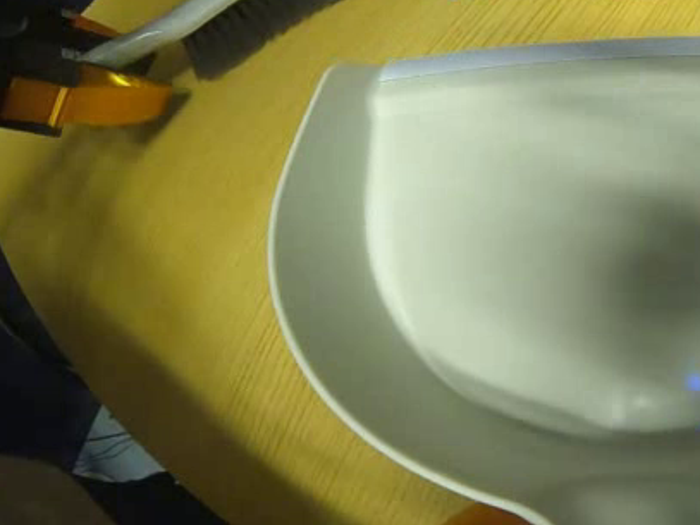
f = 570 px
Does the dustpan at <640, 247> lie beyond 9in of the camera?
no
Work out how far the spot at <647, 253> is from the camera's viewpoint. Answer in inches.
6in, roughly.
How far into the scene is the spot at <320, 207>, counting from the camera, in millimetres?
179mm or so.
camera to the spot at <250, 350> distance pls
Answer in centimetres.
I'd estimate 26cm.
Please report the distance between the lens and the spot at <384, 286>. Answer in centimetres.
18cm or so.
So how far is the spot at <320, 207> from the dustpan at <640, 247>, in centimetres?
approx 10cm
